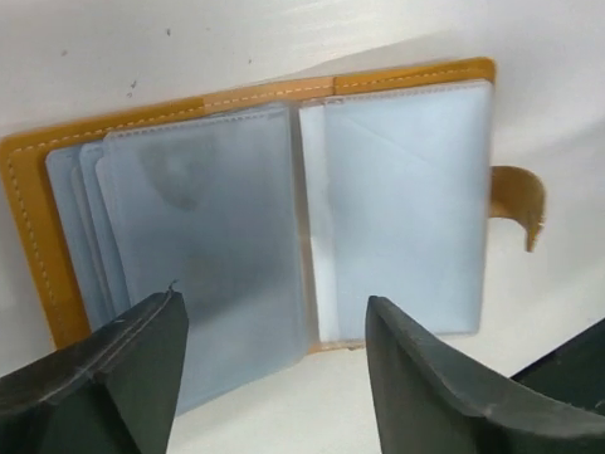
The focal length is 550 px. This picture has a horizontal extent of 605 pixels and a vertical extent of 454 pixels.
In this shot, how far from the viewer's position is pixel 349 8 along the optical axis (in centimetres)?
17.7

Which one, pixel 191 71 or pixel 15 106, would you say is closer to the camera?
pixel 15 106

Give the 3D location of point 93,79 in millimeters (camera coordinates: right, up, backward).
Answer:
(-55, 39, -143)

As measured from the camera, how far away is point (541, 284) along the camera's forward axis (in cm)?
28.9

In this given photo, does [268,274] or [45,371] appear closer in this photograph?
[45,371]

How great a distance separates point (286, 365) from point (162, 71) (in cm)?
11.0

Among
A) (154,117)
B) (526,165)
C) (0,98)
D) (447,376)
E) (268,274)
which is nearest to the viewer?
(447,376)

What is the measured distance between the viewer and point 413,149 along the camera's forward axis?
6.90 inches

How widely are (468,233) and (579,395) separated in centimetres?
22.9

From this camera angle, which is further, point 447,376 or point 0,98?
point 0,98

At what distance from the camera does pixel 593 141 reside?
0.893ft

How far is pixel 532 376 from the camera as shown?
314 mm

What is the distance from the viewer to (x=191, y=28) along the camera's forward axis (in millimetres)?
153

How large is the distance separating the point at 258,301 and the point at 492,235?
0.125 meters

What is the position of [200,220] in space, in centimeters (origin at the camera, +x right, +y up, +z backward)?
(-3.1, 0.2, -16.5)

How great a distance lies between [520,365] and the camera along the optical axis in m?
0.304

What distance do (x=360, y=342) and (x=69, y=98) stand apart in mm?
132

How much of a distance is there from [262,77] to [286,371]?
0.112 meters

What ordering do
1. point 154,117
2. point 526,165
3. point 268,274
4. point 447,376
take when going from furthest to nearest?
point 526,165
point 268,274
point 154,117
point 447,376

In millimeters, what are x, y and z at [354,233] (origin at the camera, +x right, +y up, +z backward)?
(18, -2, -189)

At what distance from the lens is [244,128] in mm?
164

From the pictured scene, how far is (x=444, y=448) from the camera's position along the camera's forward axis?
75 mm

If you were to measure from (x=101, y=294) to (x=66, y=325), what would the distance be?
0.043 ft
